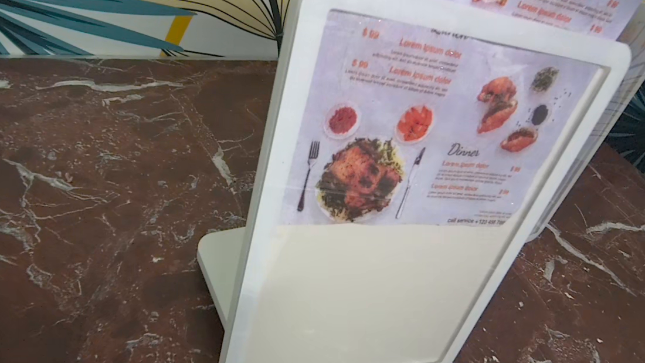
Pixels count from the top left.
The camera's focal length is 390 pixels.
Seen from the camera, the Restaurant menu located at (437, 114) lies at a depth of 0.17 metres.
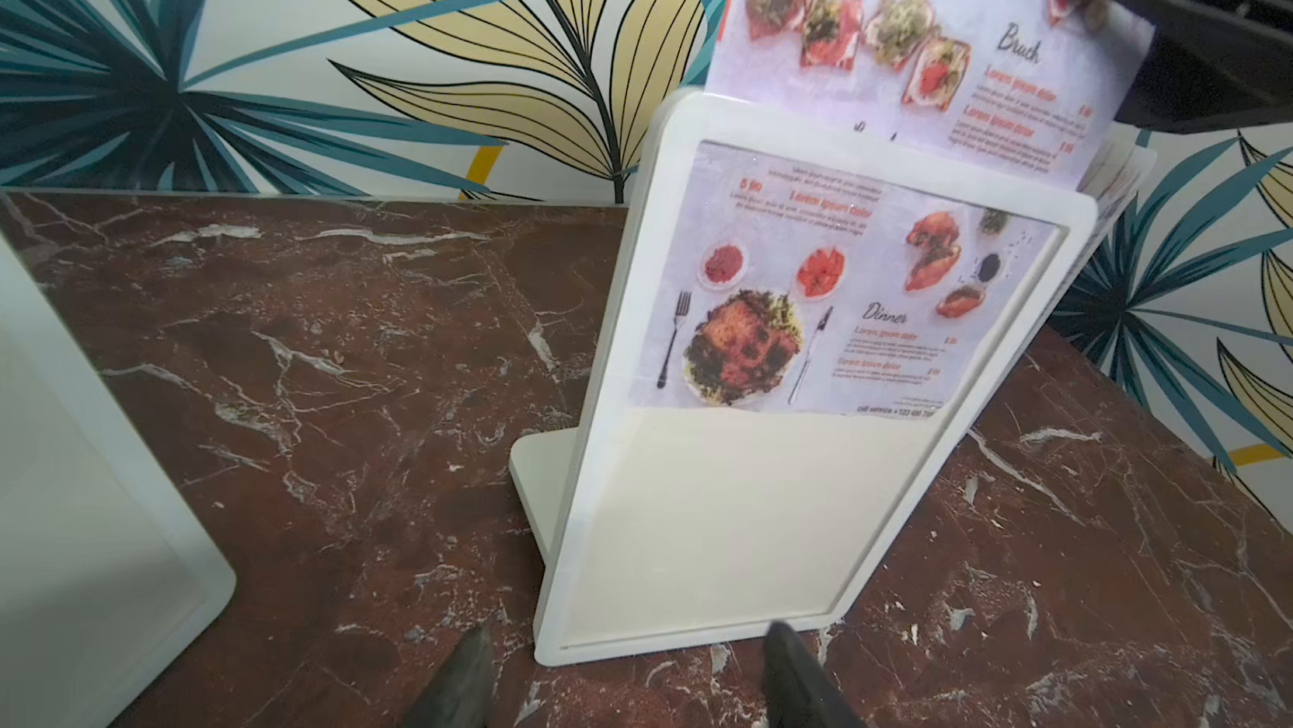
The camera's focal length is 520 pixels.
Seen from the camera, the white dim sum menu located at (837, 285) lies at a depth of 0.17 metres.
